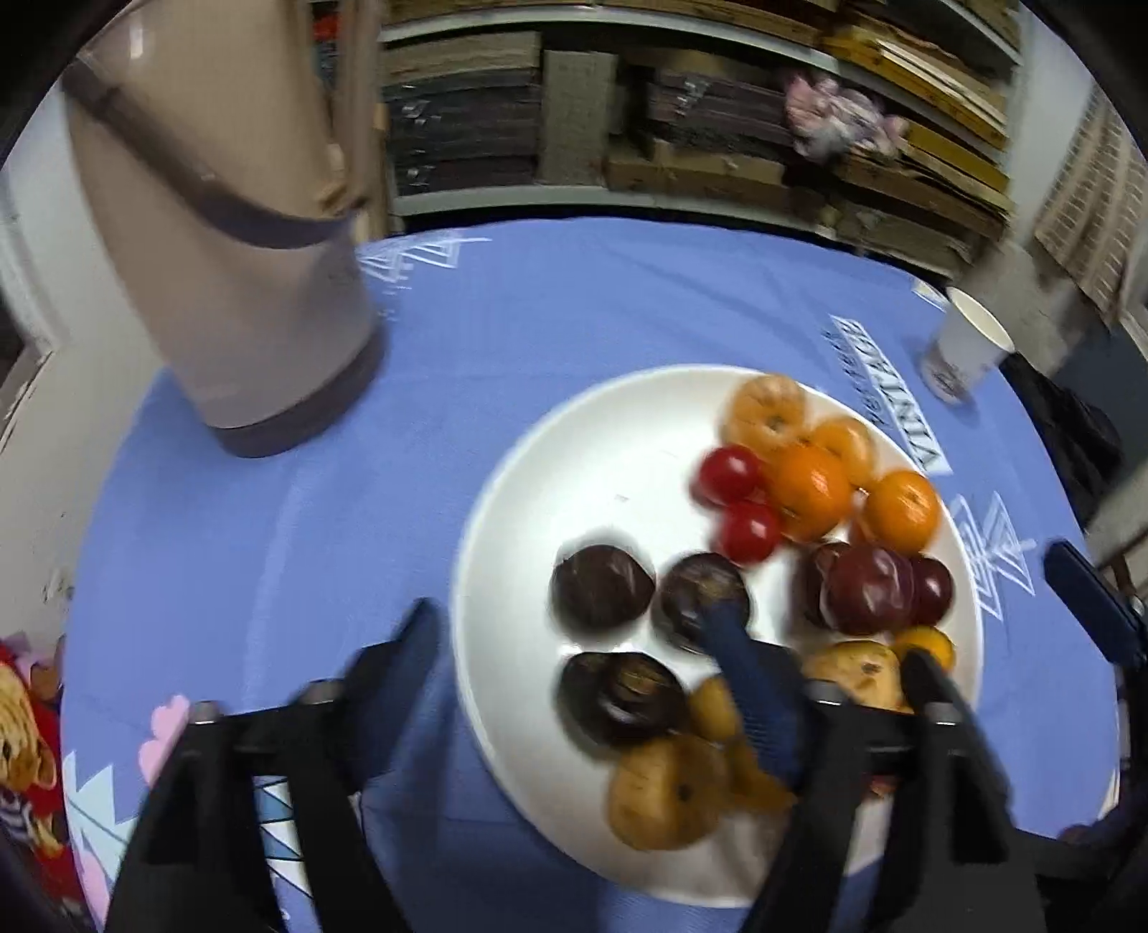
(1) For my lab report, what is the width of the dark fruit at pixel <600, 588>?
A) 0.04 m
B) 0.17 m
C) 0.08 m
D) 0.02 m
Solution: A)
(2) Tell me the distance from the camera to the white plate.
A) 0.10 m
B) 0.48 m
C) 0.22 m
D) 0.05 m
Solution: C)
